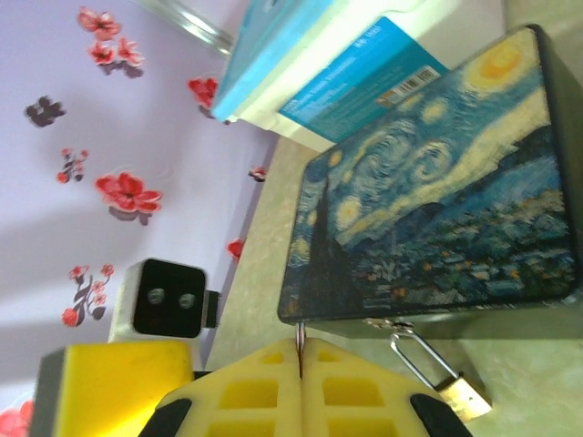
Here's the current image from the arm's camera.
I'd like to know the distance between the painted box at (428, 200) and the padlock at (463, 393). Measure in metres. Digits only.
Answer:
0.130
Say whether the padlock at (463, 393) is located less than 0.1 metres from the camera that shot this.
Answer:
No.
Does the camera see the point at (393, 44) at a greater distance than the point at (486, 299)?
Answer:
Yes.
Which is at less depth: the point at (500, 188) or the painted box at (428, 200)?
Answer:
point at (500, 188)
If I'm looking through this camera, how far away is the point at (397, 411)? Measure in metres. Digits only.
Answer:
0.059
